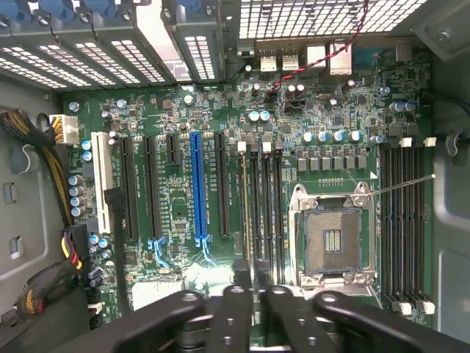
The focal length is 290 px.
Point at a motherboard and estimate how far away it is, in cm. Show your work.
Position in the image: (237, 169)
Endpoints: (71, 184), (431, 186)
Size in pixels = sqrt((431 - 71)^2 + (186 - 184)^2) = 360 px
Real size: about 31.9 cm
Depth = focal length * real size / size in pixels = 290 * 31.9 / 360 = 25.7 cm
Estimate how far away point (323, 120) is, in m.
0.252
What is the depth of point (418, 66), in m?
0.250
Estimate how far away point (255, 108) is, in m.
0.252
